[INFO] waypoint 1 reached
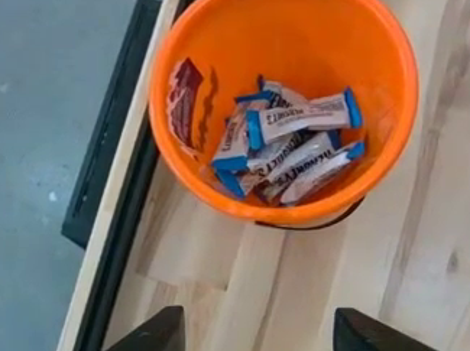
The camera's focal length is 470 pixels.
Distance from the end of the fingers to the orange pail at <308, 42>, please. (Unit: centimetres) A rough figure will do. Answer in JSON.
{"value_cm": 31}
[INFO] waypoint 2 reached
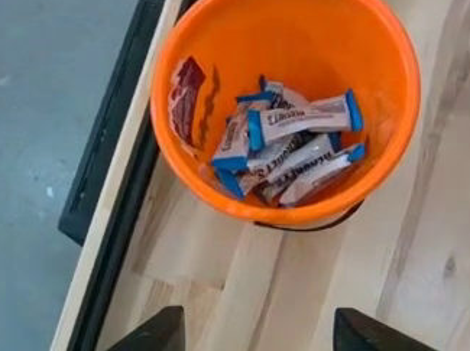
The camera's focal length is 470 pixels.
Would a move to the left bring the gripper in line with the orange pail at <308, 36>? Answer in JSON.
{"value": false}
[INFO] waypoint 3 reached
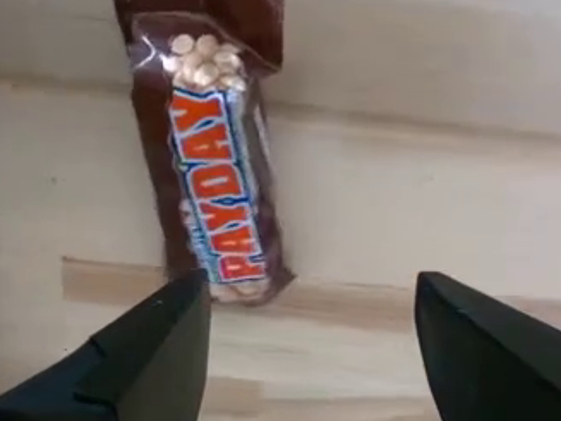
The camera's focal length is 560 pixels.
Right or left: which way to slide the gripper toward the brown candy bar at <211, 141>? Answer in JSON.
{"value": "left"}
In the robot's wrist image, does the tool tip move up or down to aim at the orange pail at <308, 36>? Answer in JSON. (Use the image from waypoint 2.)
{"value": "up"}
